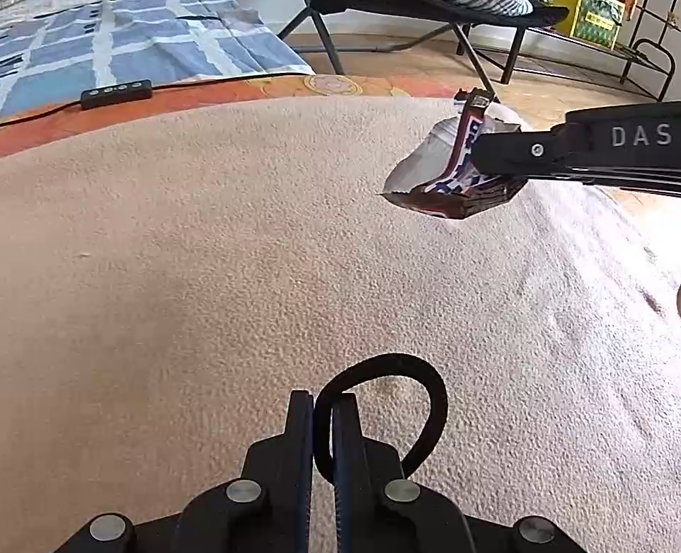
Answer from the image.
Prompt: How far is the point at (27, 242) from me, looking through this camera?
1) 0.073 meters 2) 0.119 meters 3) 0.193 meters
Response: 3)

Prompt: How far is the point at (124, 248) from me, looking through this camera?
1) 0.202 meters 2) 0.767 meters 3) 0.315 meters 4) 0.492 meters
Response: 1)

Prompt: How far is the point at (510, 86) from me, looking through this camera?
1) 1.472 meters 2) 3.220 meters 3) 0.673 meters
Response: 1)

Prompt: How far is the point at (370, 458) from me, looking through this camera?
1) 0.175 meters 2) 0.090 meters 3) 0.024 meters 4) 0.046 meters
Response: 2)

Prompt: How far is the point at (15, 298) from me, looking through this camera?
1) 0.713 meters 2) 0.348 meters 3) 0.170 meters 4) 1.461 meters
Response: 3)

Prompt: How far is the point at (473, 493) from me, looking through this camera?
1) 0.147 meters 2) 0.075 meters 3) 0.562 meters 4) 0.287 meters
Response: 1)

